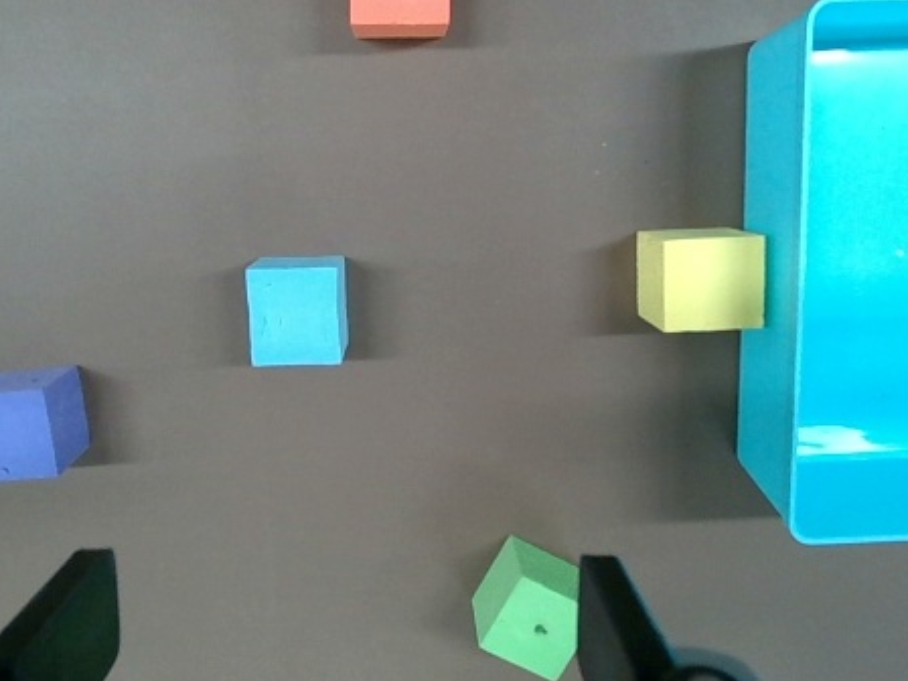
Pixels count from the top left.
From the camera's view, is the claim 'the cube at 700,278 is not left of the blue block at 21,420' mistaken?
No.
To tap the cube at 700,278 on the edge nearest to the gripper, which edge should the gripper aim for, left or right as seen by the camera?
Left.
